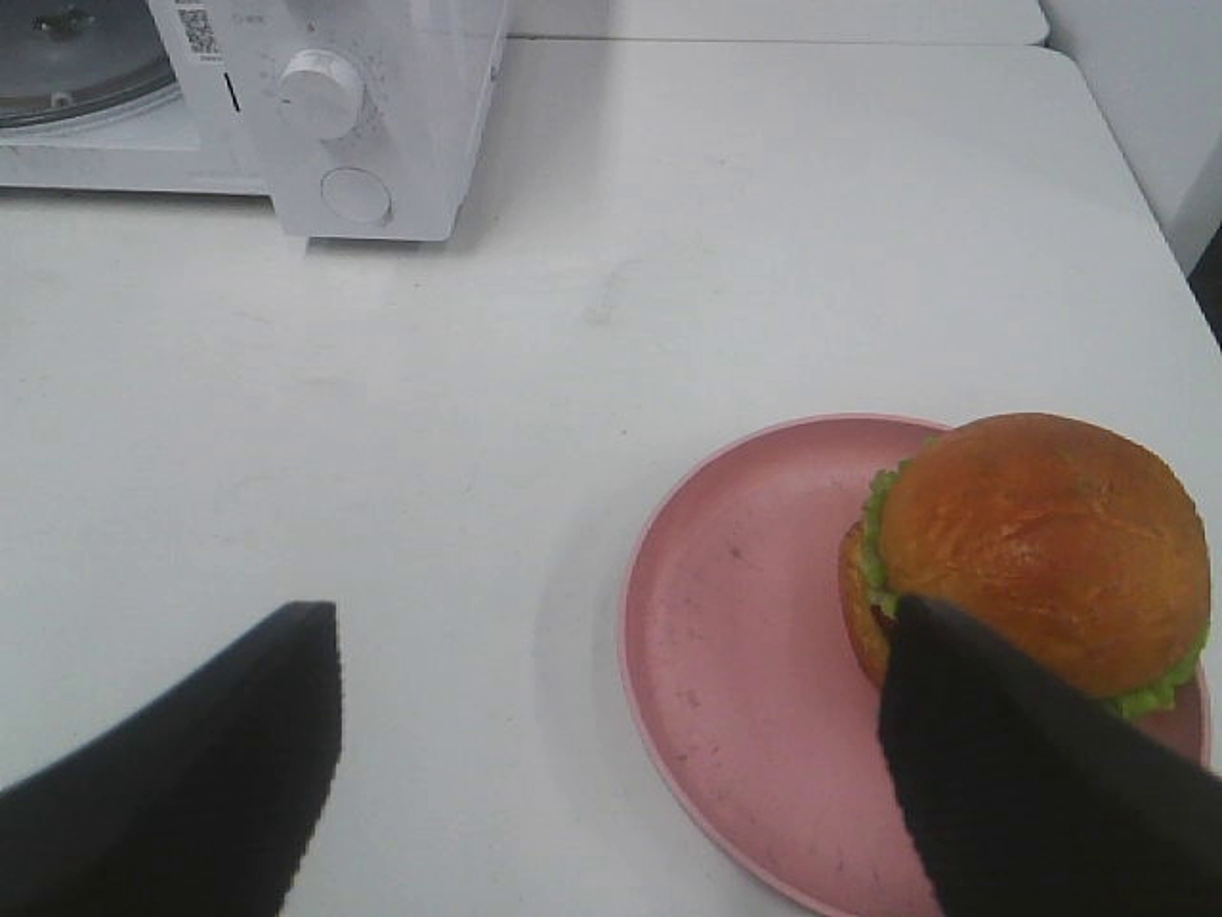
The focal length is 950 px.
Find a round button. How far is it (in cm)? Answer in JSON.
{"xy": [319, 85], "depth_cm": 43.6}
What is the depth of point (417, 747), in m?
0.359
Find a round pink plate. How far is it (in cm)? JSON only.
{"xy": [753, 698], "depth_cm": 36.2}
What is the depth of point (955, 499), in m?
0.300
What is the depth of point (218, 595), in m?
0.402
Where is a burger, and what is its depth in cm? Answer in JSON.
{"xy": [1033, 520], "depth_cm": 28.2}
